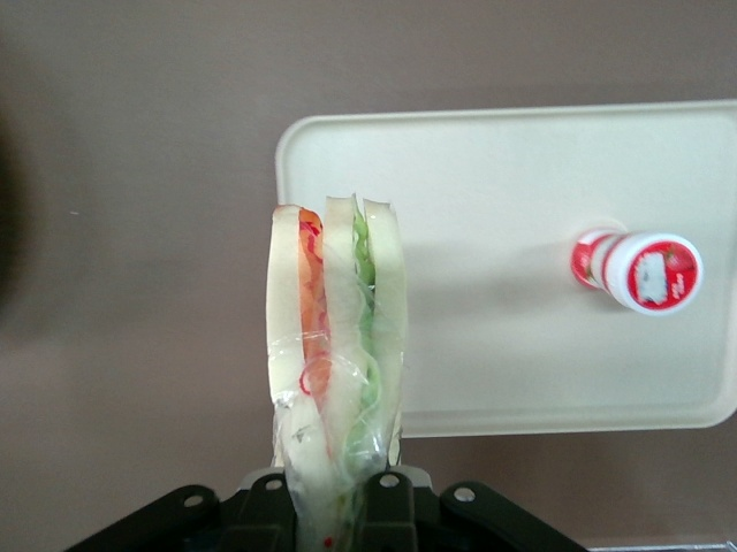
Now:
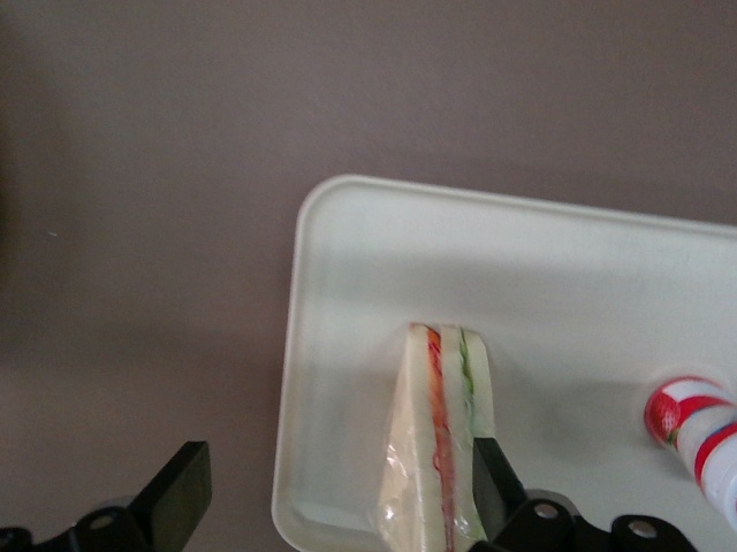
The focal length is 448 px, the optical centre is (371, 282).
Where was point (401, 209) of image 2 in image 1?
[354, 139]
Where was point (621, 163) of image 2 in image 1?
[511, 73]
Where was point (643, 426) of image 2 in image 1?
[571, 274]
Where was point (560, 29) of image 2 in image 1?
out of view
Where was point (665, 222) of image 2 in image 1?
[552, 112]
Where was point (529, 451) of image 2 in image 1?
[491, 315]
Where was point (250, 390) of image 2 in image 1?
hidden
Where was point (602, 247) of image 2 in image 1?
[511, 140]
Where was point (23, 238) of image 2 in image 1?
[48, 221]
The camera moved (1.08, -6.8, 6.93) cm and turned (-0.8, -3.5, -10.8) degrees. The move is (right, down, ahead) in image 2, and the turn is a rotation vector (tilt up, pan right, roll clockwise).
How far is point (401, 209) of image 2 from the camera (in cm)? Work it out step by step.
Match in image 1: (354, 139)
Lens distortion: small
Without the rotation = (354, 139) rotated by (0.8, 3.5, 10.8) degrees = (409, 134)
Disparity in y = 134 - 209 = -75 px
Pixels from centre = 134 - 282 = -148 px
Depth = (focal length * move down - pixels from centre * move ahead) / disparity = (448 * (-6.8) - (-148) * 6.93) / (-75) = (-3046.4 - (-1025.64)) / (-75) = -2020.76 / (-75) = 26.9 cm
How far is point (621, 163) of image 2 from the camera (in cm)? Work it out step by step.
Match in image 1: (511, 73)
Lens distortion: small
Without the rotation = (511, 73) rotated by (0.8, 3.5, 10.8) degrees = (581, 94)
Disparity in y = 94 - 163 = -69 px
Pixels from centre = 94 - 282 = -188 px
Depth = (focal length * move down - pixels from centre * move ahead) / disparity = (448 * (-6.8) - (-188) * 6.93) / (-69) = (-3046.4 - (-1302.84)) / (-69) = -1743.56 / (-69) = 25.3 cm
